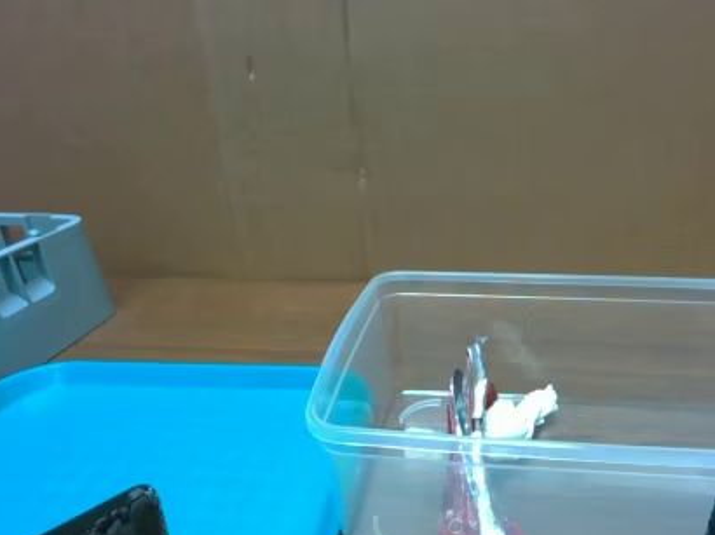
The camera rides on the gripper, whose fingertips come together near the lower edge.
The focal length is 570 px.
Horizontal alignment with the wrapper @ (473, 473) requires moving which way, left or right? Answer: Right
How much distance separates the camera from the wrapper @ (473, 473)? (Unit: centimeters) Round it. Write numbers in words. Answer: Twenty-five centimetres
